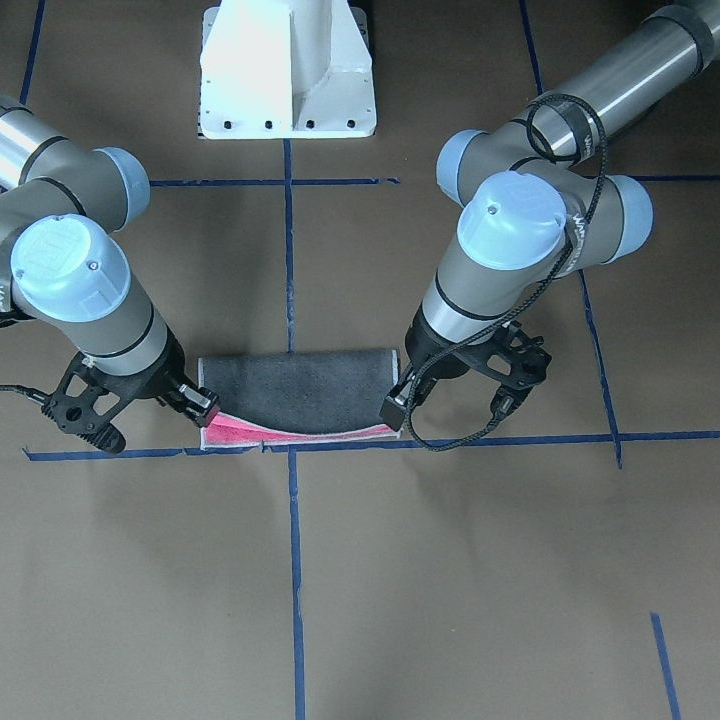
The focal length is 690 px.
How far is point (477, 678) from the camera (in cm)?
73.9
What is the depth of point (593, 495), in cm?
82.4
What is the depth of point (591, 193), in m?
0.593
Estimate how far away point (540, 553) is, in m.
0.798
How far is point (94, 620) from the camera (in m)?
0.748
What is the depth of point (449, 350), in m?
0.643
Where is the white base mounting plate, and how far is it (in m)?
(269, 68), 1.007 m
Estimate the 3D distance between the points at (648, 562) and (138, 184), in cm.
69.6
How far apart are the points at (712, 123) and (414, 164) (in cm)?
48.2
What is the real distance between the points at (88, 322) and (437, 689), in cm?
51.8
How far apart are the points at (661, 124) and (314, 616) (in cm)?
89.5
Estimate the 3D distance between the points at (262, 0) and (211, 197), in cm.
26.4
